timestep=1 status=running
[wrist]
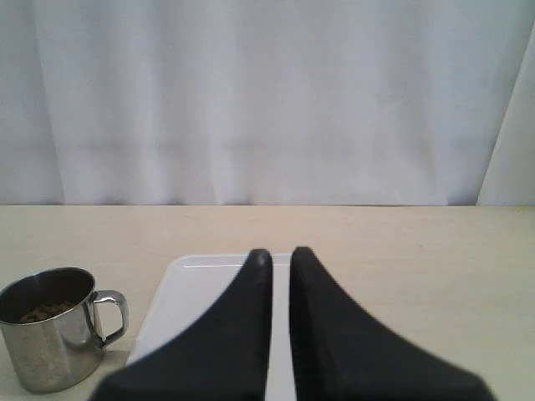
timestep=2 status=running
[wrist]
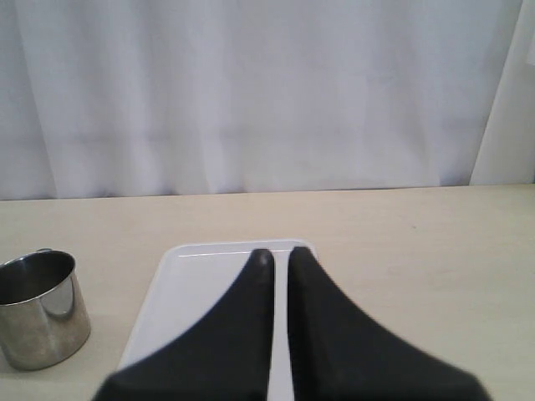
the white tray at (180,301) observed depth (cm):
46.9
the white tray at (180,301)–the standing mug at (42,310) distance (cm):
14.5
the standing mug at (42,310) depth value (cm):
36.5
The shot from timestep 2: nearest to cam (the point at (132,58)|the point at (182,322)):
point at (182,322)
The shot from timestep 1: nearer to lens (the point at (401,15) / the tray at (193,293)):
tray at (193,293)
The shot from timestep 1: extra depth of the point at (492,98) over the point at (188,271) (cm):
10.9
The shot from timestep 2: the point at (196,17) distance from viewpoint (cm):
60.9
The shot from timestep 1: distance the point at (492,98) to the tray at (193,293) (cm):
54.2
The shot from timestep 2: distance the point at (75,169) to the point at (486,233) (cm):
66.8
